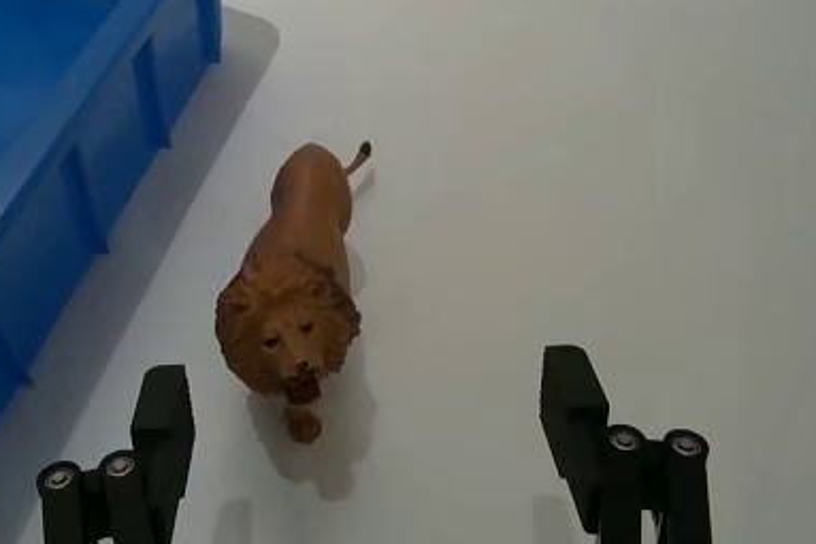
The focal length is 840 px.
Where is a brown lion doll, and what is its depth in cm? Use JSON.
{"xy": [286, 312], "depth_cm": 17.5}
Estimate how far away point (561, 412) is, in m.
0.160
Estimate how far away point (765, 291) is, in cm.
27.4
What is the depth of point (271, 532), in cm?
21.1
